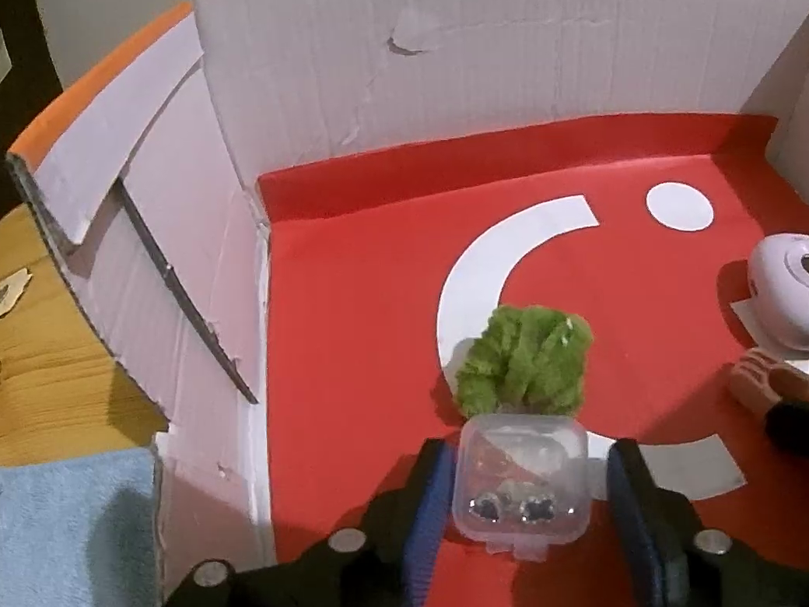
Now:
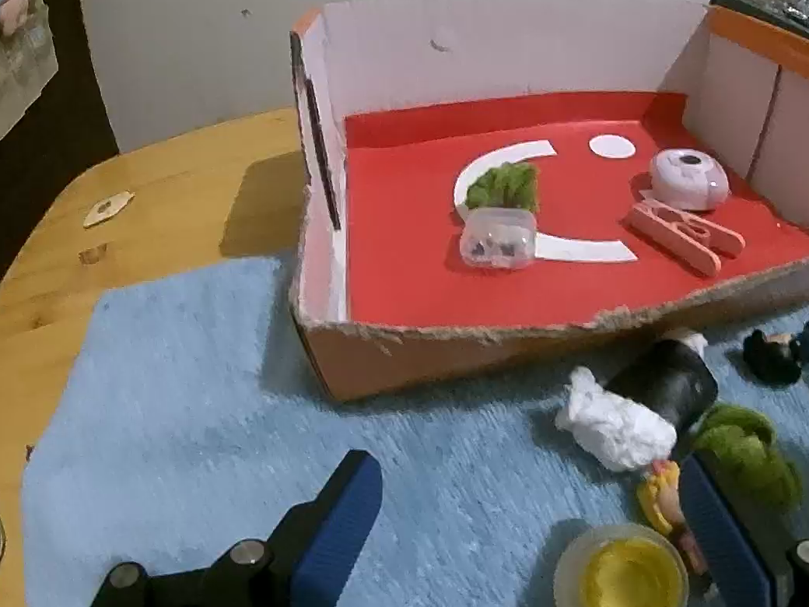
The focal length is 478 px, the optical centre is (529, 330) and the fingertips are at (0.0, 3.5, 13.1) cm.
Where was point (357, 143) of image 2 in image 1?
[283, 213]
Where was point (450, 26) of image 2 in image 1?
[422, 12]
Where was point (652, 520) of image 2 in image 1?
out of view
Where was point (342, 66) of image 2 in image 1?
[242, 93]
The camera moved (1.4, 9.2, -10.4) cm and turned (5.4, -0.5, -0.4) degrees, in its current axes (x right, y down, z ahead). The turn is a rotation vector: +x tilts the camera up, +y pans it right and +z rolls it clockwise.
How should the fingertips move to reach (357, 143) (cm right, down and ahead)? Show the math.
Same point in image 1: (283, 213)
Lens distortion: too large to triangulate
Depth by eye ≈ 28.7 cm
Right of the camera ≈ -11.5 cm
Down from the camera ≈ -12.5 cm
From the fingertips = (right, down, depth) − fingertips = (-11.5, -12.5, 28.7) − (0.0, 3.5, 13.1) = (-11.5, -16.0, 15.6) cm
Between the fingers? no
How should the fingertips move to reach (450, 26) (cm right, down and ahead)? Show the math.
Same point in image 1: (422, 12)
Lens distortion: too large to triangulate
Depth by eye ≈ 25.6 cm
Right of the camera ≈ -5.0 cm
Down from the camera ≈ -19.2 cm
From the fingertips = (right, down, depth) − fingertips = (-5.0, -19.2, 25.6) − (0.0, 3.5, 13.1) = (-5.0, -22.7, 12.5) cm
Between the fingers? no
